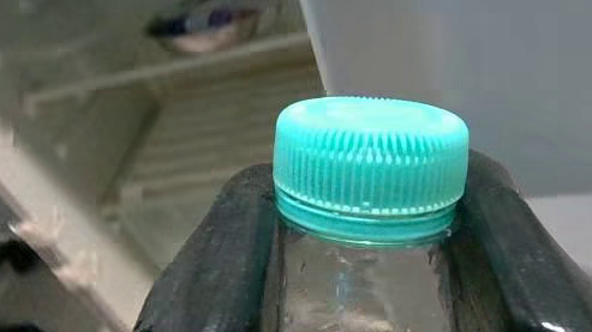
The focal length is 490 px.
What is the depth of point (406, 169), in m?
0.07
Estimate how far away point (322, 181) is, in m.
0.07
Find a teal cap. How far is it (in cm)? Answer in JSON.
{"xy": [370, 164], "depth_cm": 6.5}
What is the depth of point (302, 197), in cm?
6.9
